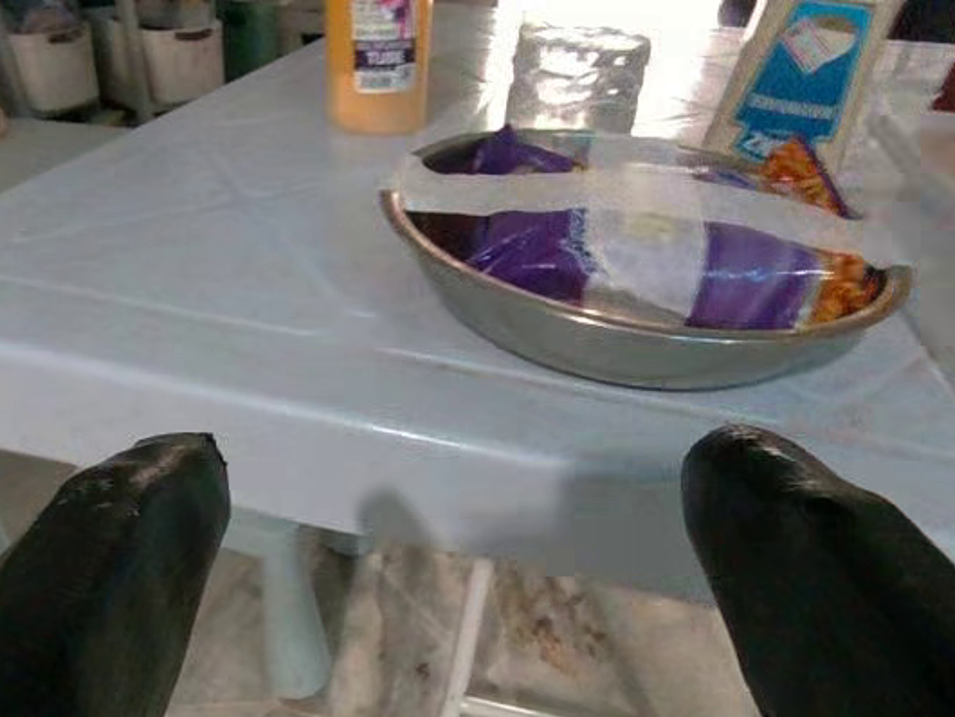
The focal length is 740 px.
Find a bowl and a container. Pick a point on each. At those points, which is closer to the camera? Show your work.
Bowl: pixel (631, 346), depth ~ 19.3 cm
Container: pixel (375, 36), depth ~ 37.2 cm
Depths: 19.3 < 37.2
Answer: bowl
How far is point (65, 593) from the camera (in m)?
0.06
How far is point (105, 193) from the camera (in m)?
0.31
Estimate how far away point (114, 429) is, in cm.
21.5
